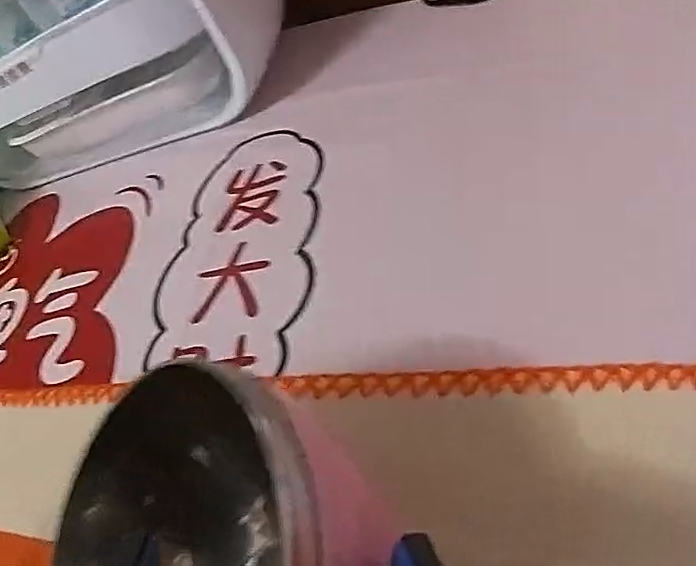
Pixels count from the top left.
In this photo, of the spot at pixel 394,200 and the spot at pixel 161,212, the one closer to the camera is the spot at pixel 394,200.
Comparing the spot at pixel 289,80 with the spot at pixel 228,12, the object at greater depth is the spot at pixel 289,80.
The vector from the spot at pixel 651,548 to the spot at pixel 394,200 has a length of 19 cm.
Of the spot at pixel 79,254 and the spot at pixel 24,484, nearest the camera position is the spot at pixel 24,484.
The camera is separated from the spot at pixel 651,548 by 16 cm.
